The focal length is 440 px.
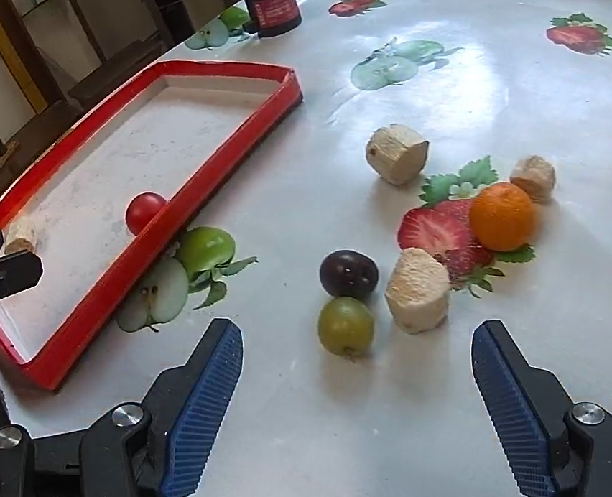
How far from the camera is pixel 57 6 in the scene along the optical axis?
1.63 metres

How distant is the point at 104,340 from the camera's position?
258 mm

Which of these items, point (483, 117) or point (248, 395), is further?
point (483, 117)

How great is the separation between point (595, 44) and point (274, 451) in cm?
39.7

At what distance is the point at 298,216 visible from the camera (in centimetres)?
27.2

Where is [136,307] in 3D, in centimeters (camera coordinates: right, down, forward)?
(-10.8, 3.8, 26.7)

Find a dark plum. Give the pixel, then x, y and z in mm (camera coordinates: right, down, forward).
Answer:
[348,273], at (20, 12, 207)

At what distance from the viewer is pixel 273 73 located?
354mm

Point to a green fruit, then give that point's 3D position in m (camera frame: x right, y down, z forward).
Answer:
[345, 325], at (0.017, 0.034, 0.192)

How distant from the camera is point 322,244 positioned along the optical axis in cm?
25.3

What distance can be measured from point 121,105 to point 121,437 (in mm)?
427

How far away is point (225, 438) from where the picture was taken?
197mm

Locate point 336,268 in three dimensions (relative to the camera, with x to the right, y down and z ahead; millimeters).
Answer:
(14, 10, 210)

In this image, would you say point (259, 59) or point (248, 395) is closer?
point (248, 395)

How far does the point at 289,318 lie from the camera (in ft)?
0.75

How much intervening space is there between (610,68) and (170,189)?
1.198 ft

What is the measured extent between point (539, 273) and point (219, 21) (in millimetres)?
484

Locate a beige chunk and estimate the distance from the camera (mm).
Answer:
(416,291), 182 mm

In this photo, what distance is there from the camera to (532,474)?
2.74 inches

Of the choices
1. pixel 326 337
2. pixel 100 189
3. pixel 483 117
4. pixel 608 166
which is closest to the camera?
pixel 326 337
